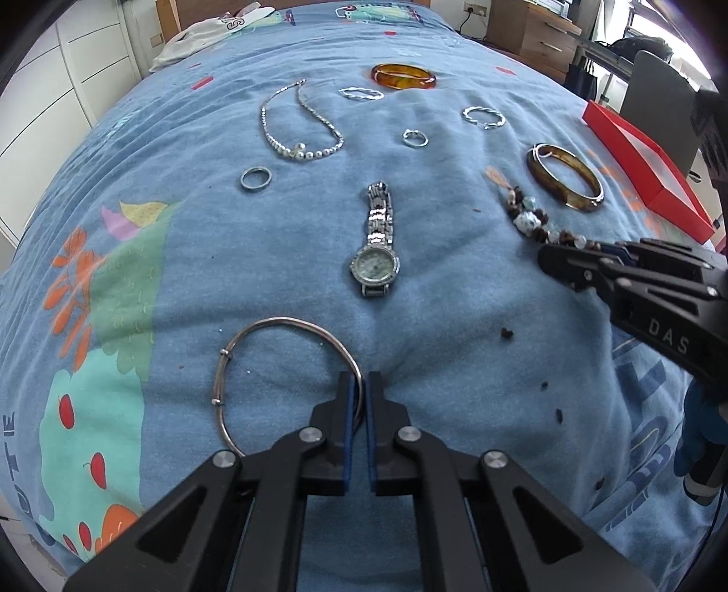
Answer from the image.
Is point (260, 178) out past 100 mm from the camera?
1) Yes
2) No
1
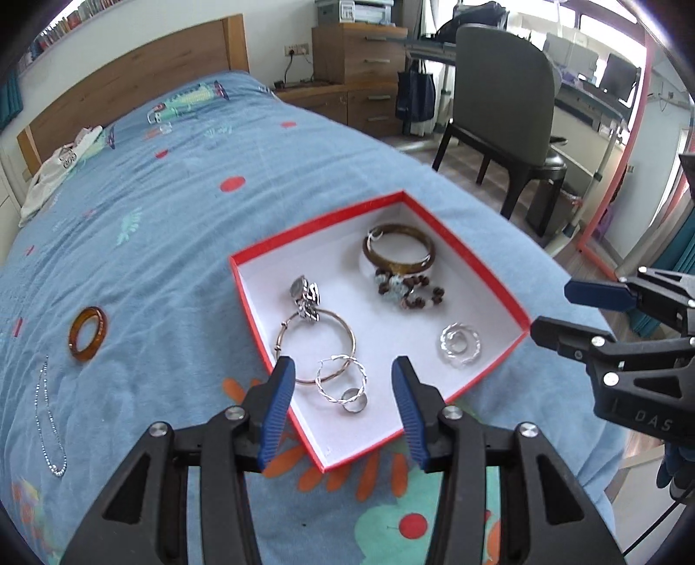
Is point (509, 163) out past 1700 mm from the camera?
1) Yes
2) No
2
